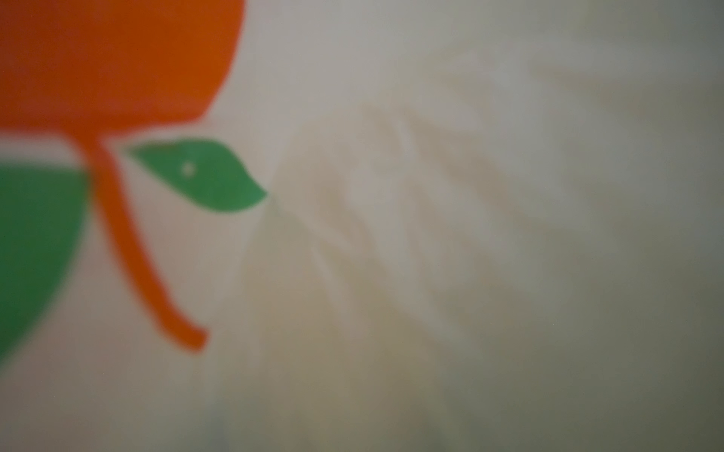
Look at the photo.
Less than 7 centimetres from the camera: is that where the spot at (x=646, y=90) is? Write 1 for yes and 0 for no.
0

